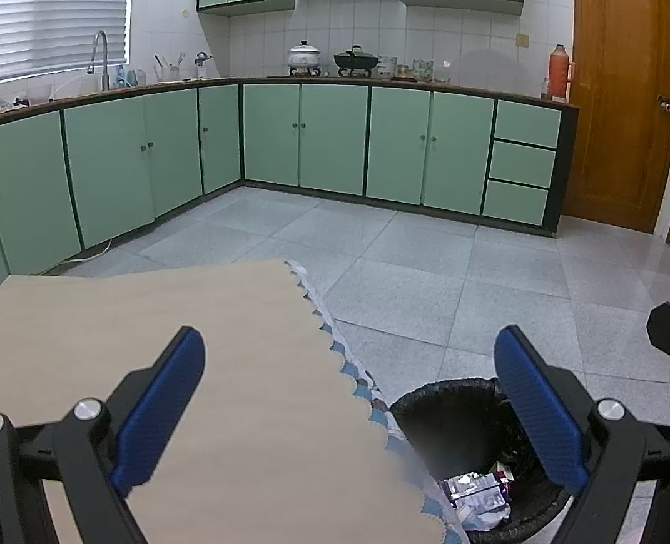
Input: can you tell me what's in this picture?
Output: it's a kitchen with green cabinets along the walls, a grey tiled floor, a wooden door, and, up close, an open gripper with blue pads over a beige-covered table and a black-lined bin with some trash in it.
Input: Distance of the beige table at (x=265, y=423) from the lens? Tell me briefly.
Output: The beige table at (x=265, y=423) appears at a camera distance of 0.35 m.
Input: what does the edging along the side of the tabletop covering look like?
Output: it has a scalloped trim in blue and white.
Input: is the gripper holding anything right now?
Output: no, nothing
